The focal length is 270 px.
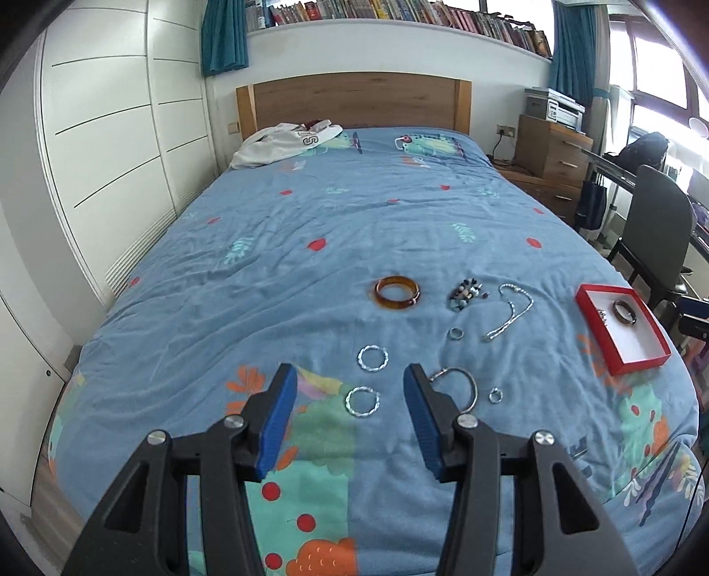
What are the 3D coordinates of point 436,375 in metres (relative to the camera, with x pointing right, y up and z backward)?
(0.113, -0.101, -0.338)

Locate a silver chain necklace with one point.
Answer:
(517, 312)

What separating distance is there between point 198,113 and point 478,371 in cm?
205.5

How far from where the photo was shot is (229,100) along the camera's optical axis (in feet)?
4.549

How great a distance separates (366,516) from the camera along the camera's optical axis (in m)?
0.212

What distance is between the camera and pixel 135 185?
0.857 m

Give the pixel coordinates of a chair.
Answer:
[656,235]

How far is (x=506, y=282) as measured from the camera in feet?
1.508

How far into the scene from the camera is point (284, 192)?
850 mm

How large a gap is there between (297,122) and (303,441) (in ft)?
5.979

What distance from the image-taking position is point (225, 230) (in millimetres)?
661

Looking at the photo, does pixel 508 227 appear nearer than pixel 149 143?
Yes

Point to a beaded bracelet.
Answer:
(466, 293)

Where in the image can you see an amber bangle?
[397,293]

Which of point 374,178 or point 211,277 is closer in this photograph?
point 211,277

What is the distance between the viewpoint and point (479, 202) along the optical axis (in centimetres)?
76.7

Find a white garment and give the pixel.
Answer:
(284,142)

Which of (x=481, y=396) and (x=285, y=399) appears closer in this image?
(x=285, y=399)

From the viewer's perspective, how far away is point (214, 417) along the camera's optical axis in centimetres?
29.6

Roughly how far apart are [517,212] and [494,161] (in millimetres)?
1225

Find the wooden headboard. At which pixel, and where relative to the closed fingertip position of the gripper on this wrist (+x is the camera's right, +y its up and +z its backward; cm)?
(355, 104), offset (2.7, 128.4, -130.3)

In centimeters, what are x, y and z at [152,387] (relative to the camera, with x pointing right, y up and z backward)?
(-31.2, -13.9, -32.8)

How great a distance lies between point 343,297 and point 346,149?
109.8cm
